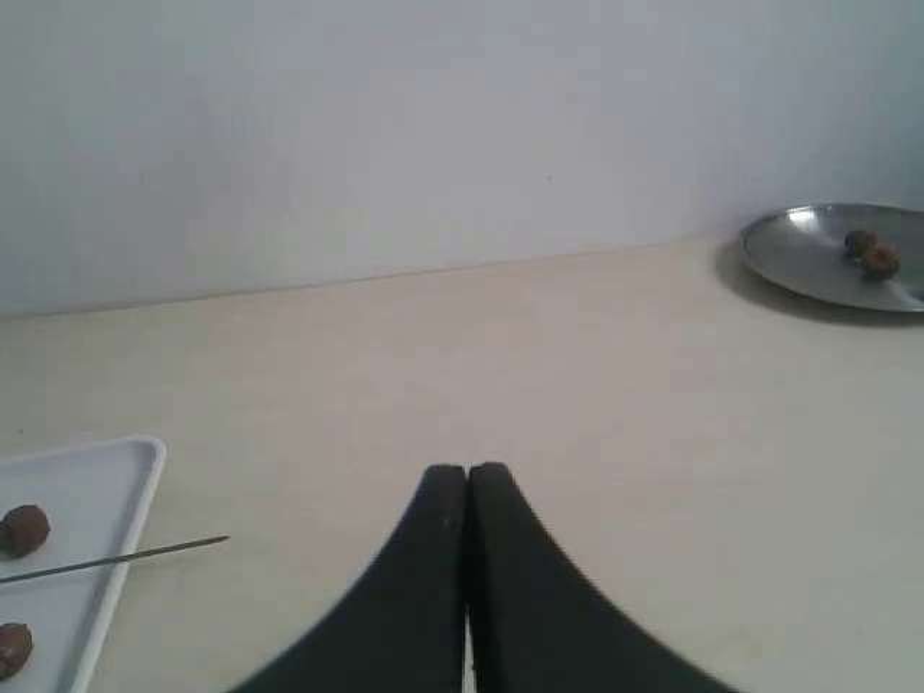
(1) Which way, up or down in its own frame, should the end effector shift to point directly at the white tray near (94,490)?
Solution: Down.
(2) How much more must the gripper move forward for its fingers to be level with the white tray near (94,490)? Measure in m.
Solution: 0.288 metres.
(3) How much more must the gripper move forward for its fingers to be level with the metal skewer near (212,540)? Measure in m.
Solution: 0.237 metres.
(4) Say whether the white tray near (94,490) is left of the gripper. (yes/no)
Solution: Yes.
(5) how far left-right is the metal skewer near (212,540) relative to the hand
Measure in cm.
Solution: Left 13.9 centimetres.
